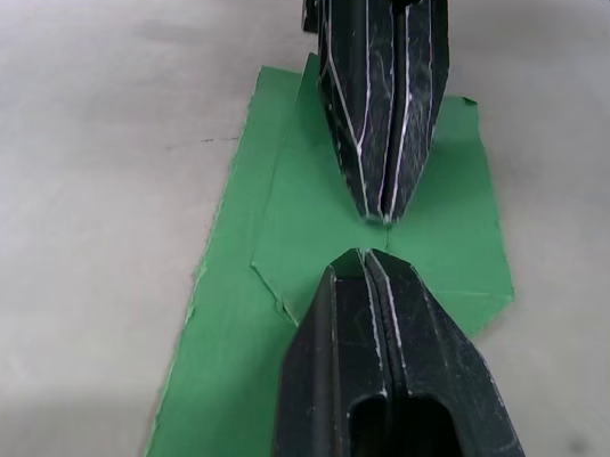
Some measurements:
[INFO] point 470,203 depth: 116 mm
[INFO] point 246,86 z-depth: 141 mm
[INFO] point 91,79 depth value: 139 mm
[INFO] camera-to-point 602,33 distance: 188 mm
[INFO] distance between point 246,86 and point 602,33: 160 mm
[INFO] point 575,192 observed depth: 123 mm
